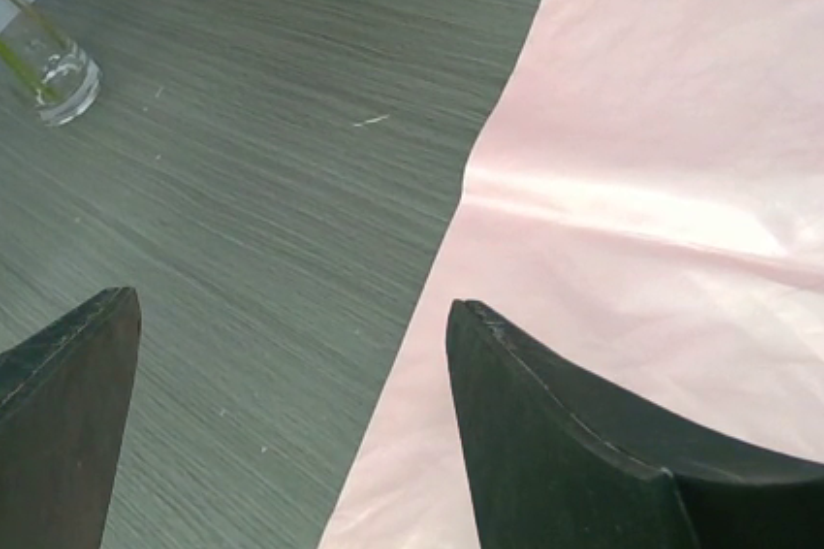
The camera sees the pink wrapping paper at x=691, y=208 at a depth of 14.5 in.
Centering the tool tip on the pink wrapping paper calls for a sideways translation of 7.5 in to the right.
